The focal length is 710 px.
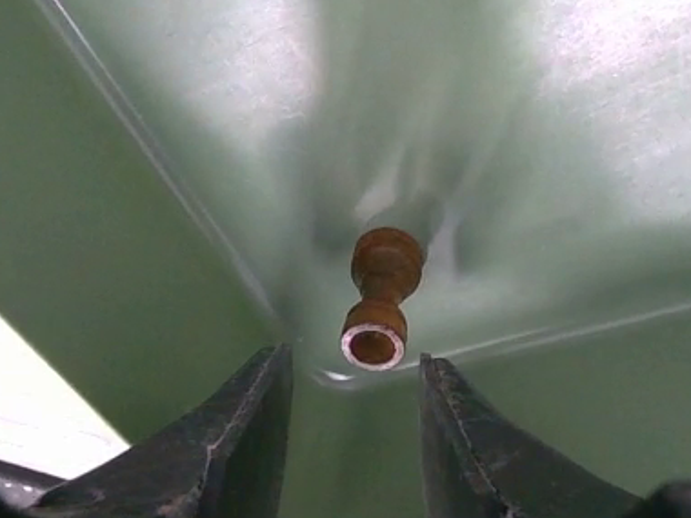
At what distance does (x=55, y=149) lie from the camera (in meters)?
0.133

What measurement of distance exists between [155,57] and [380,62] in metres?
0.046

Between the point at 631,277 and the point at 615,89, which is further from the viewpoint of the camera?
the point at 631,277

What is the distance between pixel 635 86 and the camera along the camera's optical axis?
0.442 feet

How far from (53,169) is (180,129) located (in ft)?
0.104

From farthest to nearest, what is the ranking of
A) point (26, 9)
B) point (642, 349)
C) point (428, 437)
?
point (642, 349) > point (26, 9) > point (428, 437)

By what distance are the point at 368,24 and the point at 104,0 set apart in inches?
2.03

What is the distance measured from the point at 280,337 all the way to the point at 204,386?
35mm

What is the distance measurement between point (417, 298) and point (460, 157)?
1.56 inches

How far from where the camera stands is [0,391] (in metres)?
0.226

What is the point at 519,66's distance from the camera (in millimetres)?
136

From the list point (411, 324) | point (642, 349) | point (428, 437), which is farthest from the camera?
point (411, 324)

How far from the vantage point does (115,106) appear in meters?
0.151

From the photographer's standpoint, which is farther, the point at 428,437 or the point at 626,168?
the point at 626,168

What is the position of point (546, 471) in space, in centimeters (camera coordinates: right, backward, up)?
(2.4, -8.3, -2.5)

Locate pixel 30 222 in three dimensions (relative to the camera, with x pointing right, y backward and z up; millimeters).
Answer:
(-54, -123, 6)

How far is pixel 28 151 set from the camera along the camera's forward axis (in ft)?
0.417

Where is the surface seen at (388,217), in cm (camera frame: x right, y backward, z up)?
(1.0, -16.1, 0.9)

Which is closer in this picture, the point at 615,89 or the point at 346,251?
the point at 615,89

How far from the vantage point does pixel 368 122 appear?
148mm

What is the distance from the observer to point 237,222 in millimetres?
168

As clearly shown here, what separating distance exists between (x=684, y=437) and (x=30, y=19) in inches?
5.92

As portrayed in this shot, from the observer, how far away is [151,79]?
0.148m
